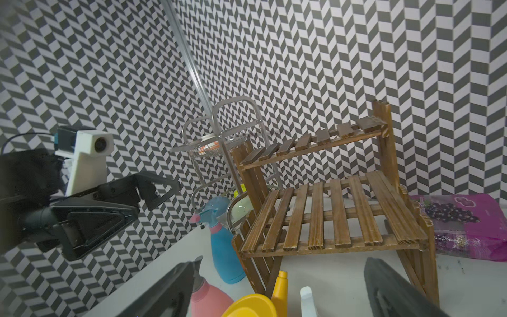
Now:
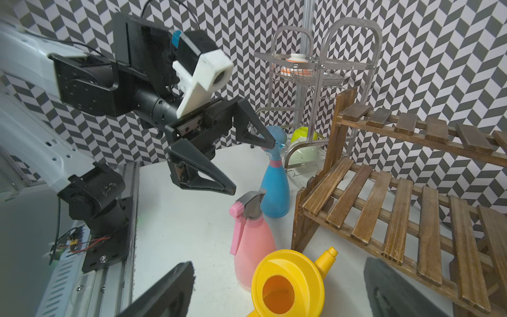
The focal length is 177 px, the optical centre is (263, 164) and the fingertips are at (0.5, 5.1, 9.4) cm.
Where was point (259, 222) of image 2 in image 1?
[203, 290]
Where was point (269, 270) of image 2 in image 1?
out of view
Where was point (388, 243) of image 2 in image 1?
[311, 237]
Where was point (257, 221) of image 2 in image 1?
[200, 290]
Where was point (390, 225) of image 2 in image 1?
[311, 223]
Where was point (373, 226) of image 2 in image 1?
[299, 231]
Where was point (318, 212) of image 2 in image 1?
[255, 247]
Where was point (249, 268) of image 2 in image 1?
out of view
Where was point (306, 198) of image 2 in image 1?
[244, 241]
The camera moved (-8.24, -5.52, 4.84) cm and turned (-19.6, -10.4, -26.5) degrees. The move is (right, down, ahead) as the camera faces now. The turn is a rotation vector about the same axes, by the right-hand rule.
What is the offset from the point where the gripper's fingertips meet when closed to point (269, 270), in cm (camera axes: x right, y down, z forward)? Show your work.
In image 1: out of view, so can't triangulate
Depth by eye ≈ 24.6 cm
Right of the camera ≈ 0.8 cm
Down from the camera ≈ 13.8 cm
Offset = (right, down, depth) − fingertips = (0.8, 13.8, 24.6) − (0.5, 5.1, 9.4) = (0.3, 8.7, 15.2) cm
Between the fingers? no
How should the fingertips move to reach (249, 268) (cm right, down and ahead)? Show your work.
In image 1: out of view, so can't triangulate
Depth by eye ≈ 30.0 cm
Right of the camera ≈ -2.5 cm
Down from the camera ≈ 16.4 cm
Offset = (right, down, depth) − fingertips = (-2.5, 16.4, 30.0) − (0.5, 5.1, 9.4) = (-3.0, 11.3, 20.6) cm
Between the fingers? no
